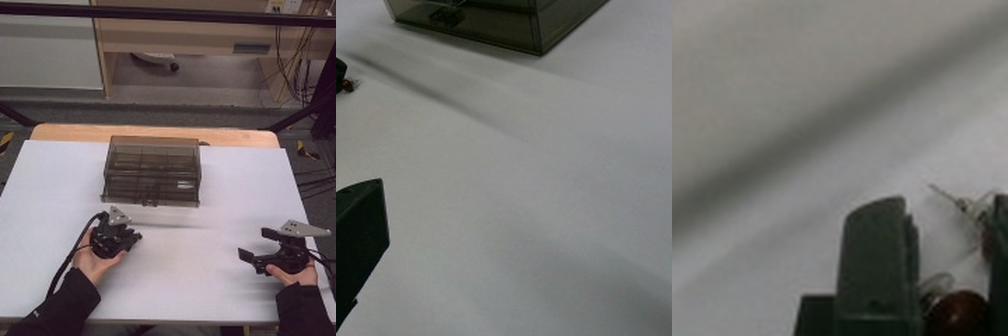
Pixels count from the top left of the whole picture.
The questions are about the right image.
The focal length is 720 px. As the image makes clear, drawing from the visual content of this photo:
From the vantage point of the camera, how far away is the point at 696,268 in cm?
11.4

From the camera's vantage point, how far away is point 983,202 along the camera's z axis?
120 mm

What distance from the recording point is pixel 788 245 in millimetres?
116

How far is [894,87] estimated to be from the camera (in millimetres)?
132

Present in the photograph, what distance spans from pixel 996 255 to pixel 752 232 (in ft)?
0.144

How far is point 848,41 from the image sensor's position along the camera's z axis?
0.137 meters

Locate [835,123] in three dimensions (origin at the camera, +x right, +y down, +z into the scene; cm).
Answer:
(-0.1, -0.8, 12.8)

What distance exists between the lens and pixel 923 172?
12.3 centimetres

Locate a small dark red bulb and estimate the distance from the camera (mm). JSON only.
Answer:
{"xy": [957, 317], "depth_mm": 90}

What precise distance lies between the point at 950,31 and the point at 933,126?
2.2cm

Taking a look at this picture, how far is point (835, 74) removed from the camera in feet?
0.437

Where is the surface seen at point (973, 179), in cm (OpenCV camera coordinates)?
(2.3, 0.2, 12.2)

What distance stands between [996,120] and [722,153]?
0.049m

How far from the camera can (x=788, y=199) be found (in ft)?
0.394
